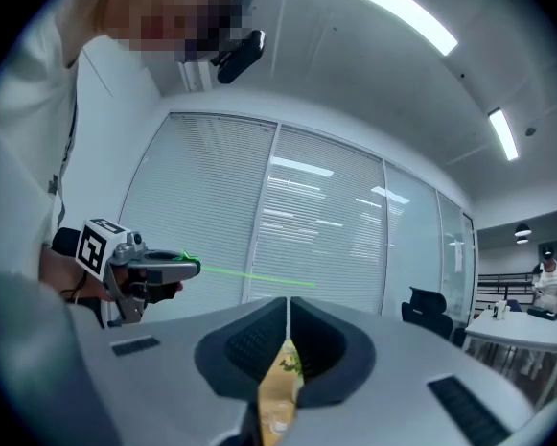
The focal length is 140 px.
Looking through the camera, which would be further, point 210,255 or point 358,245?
point 358,245

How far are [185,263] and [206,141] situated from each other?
46.72 inches

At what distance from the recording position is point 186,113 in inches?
41.52

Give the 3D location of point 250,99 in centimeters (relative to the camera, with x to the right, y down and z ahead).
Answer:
(-28.7, -122.4, 117.7)

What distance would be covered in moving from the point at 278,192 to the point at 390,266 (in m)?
1.144

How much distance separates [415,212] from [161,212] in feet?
7.676

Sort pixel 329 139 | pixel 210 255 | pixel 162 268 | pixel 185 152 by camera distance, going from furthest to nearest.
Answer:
1. pixel 329 139
2. pixel 185 152
3. pixel 210 255
4. pixel 162 268

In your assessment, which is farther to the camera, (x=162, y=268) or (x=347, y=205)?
(x=347, y=205)

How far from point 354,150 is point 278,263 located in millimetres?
1245

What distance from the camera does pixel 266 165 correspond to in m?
1.039

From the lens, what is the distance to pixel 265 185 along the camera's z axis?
1.004m

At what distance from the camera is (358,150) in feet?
3.969

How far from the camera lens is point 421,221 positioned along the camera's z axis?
1.200m

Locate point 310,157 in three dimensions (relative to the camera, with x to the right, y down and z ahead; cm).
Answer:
(25.4, -53.4, 110.9)

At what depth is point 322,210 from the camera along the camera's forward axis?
1.032 meters

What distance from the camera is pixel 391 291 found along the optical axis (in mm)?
996

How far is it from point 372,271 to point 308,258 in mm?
579

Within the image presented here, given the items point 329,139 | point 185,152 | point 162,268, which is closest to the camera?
point 162,268

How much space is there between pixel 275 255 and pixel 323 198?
0.553 meters

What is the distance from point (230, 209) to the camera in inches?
37.19

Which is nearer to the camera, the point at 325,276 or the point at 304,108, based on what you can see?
the point at 325,276

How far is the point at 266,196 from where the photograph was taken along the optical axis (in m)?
0.992

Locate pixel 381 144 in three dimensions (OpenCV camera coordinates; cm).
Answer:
(114.7, -90.0, 130.3)
